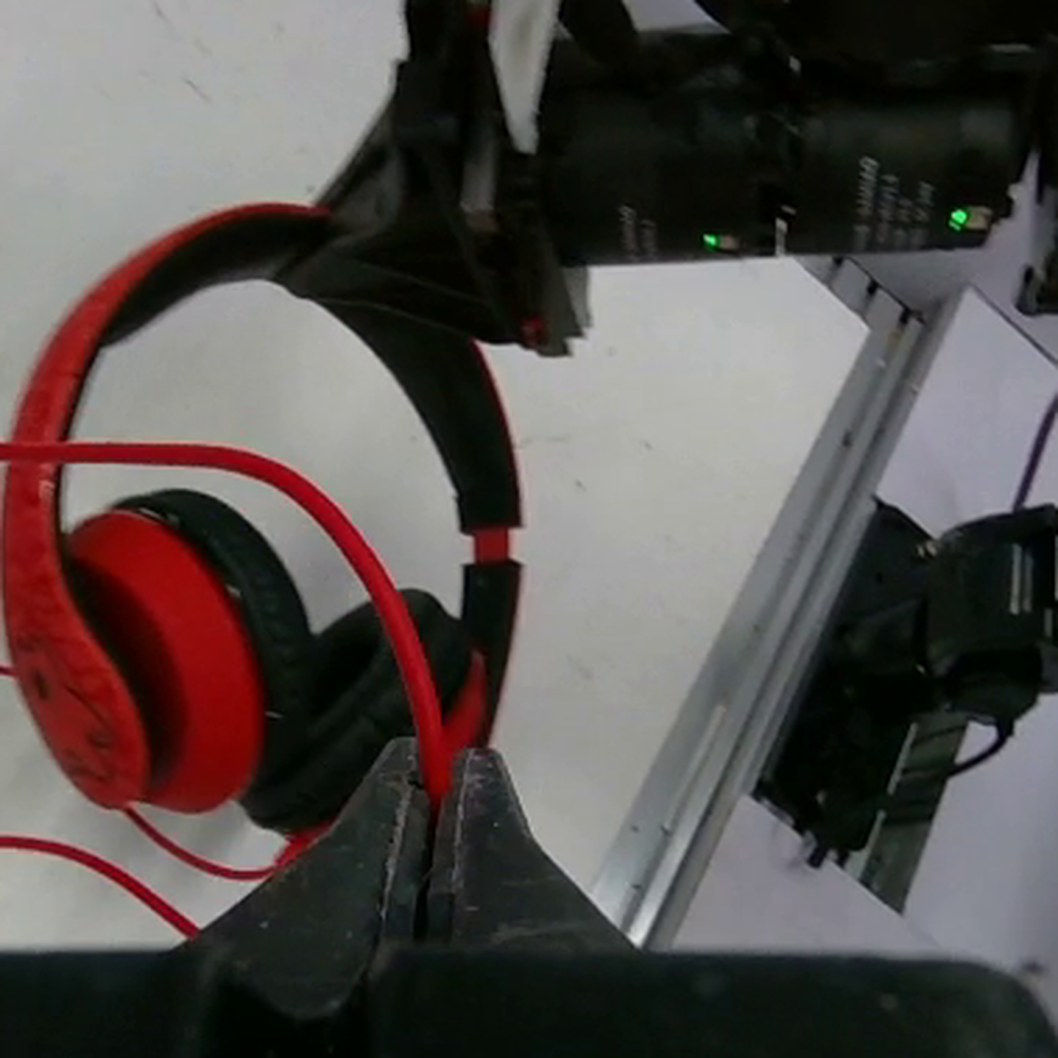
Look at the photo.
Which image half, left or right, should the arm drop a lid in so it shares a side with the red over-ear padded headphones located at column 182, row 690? Left
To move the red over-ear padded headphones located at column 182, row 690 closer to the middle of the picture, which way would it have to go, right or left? Right
